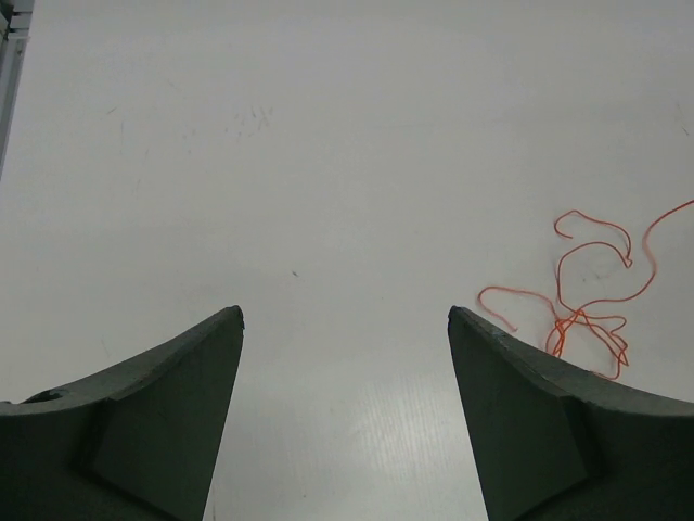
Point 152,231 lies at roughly 42.3cm from the camera.
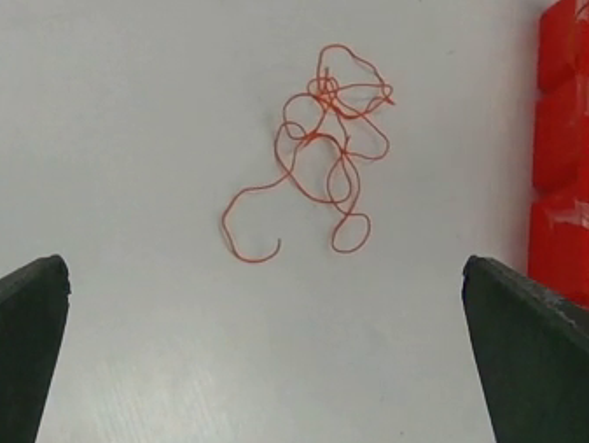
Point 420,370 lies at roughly 56.6cm from the camera.
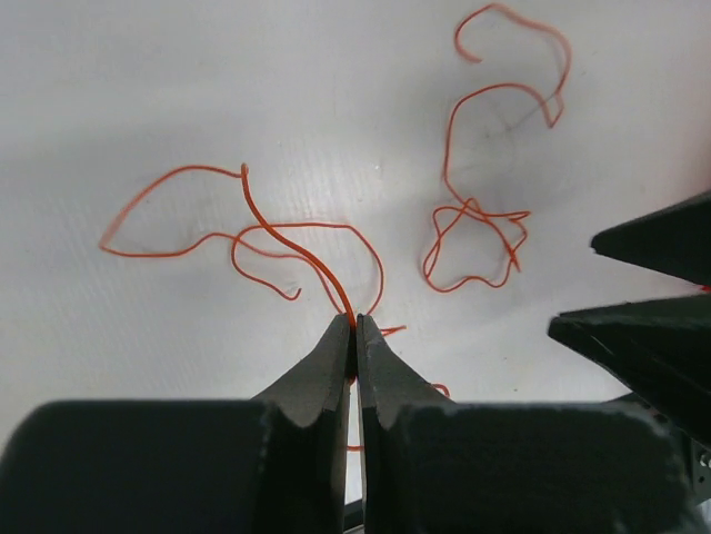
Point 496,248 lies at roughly 30.8cm from the camera.
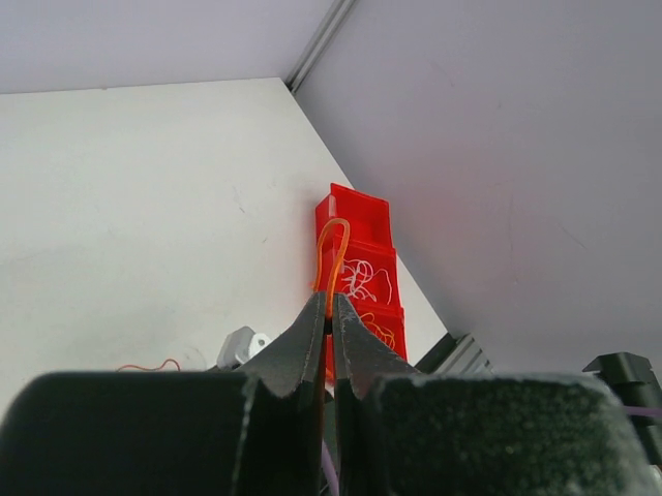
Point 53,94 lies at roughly 62.7cm from the camera.
